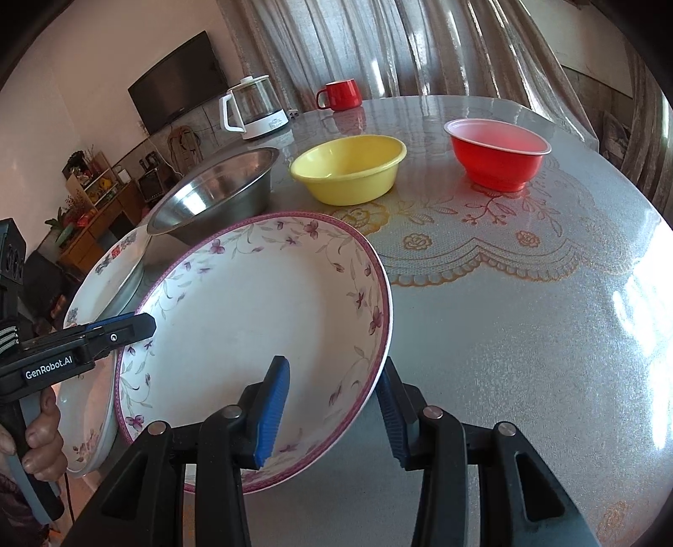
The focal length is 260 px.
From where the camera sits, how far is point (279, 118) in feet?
1.814

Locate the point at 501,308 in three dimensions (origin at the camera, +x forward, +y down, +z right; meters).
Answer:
(0.136, 0.009, 0.107)

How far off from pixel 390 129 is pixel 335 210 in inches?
10.76

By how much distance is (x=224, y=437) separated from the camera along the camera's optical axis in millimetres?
64

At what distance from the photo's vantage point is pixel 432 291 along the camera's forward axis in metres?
0.158

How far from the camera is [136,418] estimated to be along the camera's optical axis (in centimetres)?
12.4

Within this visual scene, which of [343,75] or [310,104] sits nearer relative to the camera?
[343,75]

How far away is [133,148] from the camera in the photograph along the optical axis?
176.7 cm

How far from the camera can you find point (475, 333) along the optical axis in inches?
5.18

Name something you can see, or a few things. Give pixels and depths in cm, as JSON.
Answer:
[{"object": "table", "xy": [525, 337], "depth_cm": 11.9}, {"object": "purple-flowered plate", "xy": [260, 320], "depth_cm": 17.5}]

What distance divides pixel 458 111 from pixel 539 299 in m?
0.521

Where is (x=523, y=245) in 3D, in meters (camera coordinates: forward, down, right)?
(0.160, -0.039, 0.153)

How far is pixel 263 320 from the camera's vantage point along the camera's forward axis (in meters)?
0.175

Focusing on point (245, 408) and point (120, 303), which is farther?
point (120, 303)

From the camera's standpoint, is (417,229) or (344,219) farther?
(344,219)

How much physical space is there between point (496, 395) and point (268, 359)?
134mm

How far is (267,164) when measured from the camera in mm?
260

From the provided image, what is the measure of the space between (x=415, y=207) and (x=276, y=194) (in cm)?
17.6
